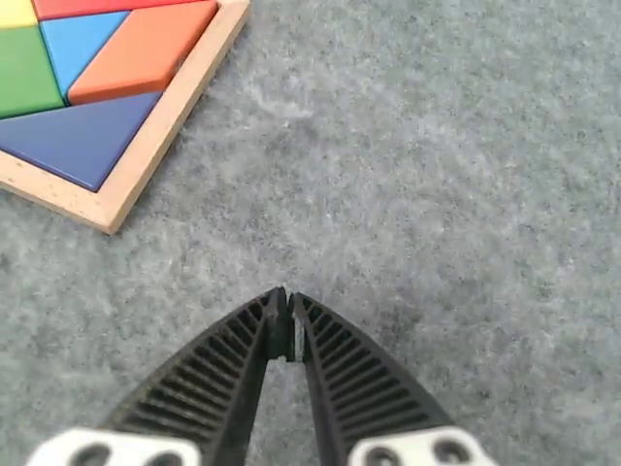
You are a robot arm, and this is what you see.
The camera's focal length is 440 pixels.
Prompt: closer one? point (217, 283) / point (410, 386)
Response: Point (410, 386).

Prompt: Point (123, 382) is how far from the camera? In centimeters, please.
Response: 14.4 centimeters.

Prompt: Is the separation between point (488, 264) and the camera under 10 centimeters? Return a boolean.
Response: False

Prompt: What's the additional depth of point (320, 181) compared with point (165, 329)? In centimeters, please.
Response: 3.5 centimeters.

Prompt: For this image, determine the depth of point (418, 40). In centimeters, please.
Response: 23.0 centimeters.

